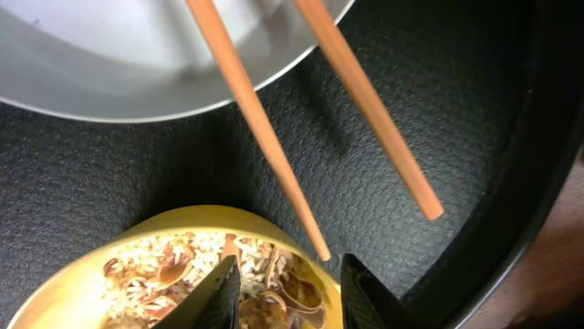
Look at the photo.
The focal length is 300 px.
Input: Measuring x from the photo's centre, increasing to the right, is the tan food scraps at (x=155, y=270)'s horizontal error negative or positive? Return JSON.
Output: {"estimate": "negative"}
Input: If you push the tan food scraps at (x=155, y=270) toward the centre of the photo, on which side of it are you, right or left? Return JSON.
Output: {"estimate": "left"}
